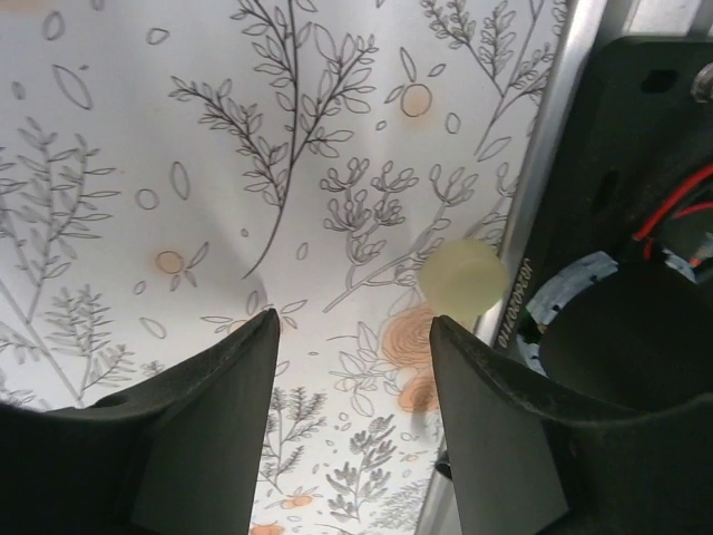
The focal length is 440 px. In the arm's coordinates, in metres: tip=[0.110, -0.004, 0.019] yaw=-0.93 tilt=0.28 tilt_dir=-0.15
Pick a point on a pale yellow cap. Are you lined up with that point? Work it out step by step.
Pale yellow cap: pixel (460, 275)
Spot straight below the gripper: (346, 293)
Gap right in the image ≈ 0.038 m
Gap up in the image ≈ 0.011 m
Image right, in the arm's axes = (cos(yaw), sin(yaw)) = (cos(-0.93), sin(-0.93)) = (0.598, -0.802)
Image up, in the arm's axes = (-sin(yaw), cos(yaw)) = (0.802, 0.598)
Move = gap right × image right + gap up × image up = 0.038 × (0.598, -0.802) + 0.011 × (0.802, 0.598) = (0.032, -0.024) m
Target = tip + move = (0.110, -0.004) + (0.032, -0.024) = (0.142, -0.028) m
Distance to move = √(0.032² + (-0.024)²) = 0.040 m
Lined up (within 0.02 m)? 0.040 ≥ 0.02, so no
